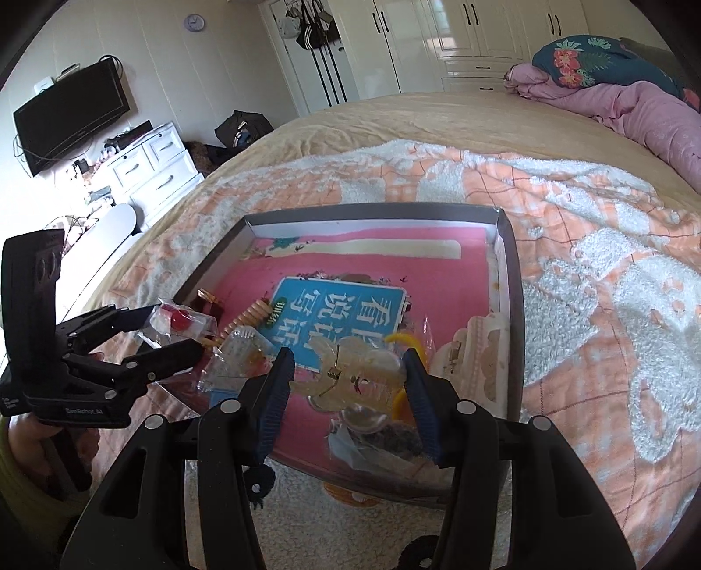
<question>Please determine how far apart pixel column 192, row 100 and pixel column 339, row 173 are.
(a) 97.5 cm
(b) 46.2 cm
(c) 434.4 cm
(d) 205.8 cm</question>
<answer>d</answer>
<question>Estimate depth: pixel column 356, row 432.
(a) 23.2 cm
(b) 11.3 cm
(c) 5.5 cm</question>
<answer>b</answer>
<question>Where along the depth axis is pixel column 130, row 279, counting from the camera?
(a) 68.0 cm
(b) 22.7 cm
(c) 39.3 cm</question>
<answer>c</answer>
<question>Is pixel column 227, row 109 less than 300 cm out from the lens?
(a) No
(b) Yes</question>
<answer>b</answer>
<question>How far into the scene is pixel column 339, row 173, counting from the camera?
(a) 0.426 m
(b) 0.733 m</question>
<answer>a</answer>
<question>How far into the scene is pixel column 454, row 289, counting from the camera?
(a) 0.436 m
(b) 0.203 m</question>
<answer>b</answer>
